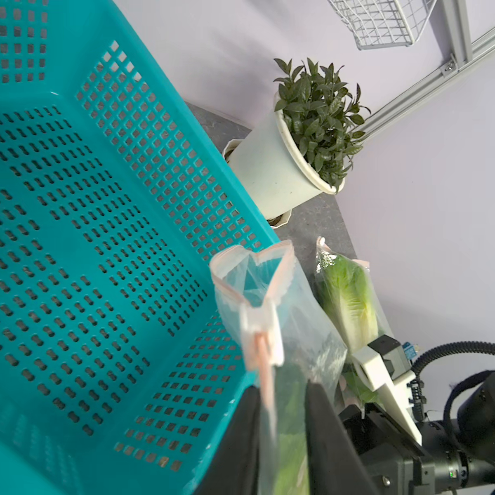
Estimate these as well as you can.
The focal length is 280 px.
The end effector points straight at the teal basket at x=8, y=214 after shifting 8.9 inches to the left and 0.1 inches up.
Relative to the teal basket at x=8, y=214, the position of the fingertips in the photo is lower.
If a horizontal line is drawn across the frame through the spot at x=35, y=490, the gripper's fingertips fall above it.
